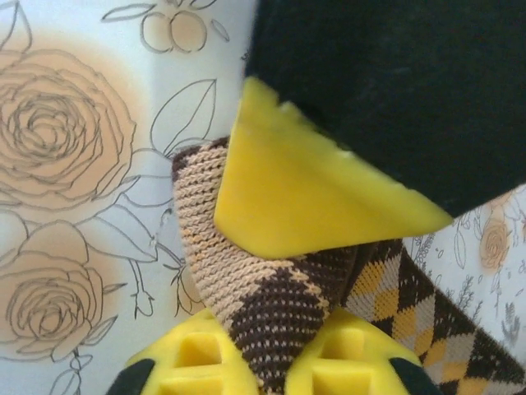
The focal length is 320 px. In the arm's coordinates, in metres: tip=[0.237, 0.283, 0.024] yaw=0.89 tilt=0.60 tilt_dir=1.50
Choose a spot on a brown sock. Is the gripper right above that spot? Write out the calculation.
Brown sock: at (273, 304)
Going straight down, the gripper lands at: (250, 303)
Error right in the picture: about -0.014 m (measured parallel to the ground, though from here the point appears right of the landing spot)
Error up in the picture: about 0.017 m
Picture right, in the arm's axes = (cos(yaw), sin(yaw)) = (cos(0.89), sin(0.89)) = (0.629, 0.777)
Picture up, in the arm's axes = (-sin(yaw), cos(yaw)) = (-0.777, 0.629)
Move = error right * picture right + error up * picture up = -0.014 * (0.629, 0.777) + 0.017 * (-0.777, 0.629) = (-0.022, 0.000) m
New position = tip + move = (0.237, 0.283) + (-0.022, 0.000) = (0.215, 0.283) m
Distance to move = sqrt((-0.022)^2 + 0.000^2) = 0.022 m
Lined up (within 0.02 m)? 0.022 >= 0.02, so no
